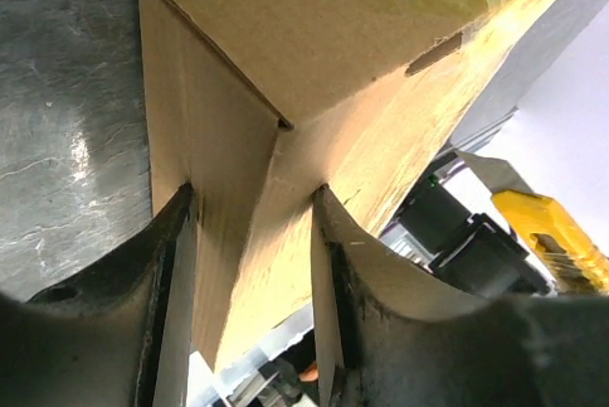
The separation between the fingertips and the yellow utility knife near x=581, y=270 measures 115 mm.
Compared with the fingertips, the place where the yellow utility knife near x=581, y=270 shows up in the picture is lower.
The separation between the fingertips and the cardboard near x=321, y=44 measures 69 mm.
